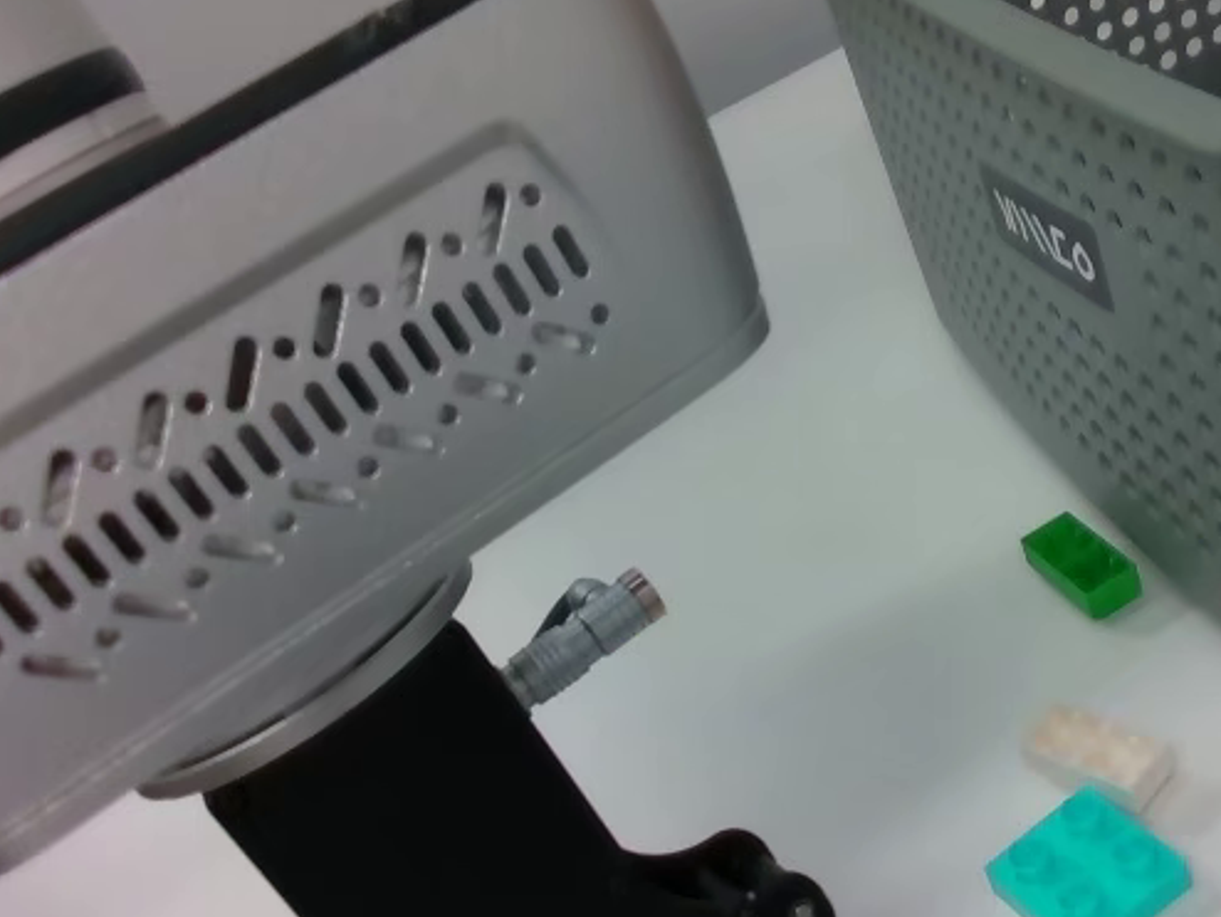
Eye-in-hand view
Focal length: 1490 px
the green block at pixel 1081,567 width (m)	0.018
true distance the teal block at pixel 1086,876 to the green block at pixel 1081,567 (m)	0.094
the cream block at pixel 1103,752 end-to-end length (m)	0.035
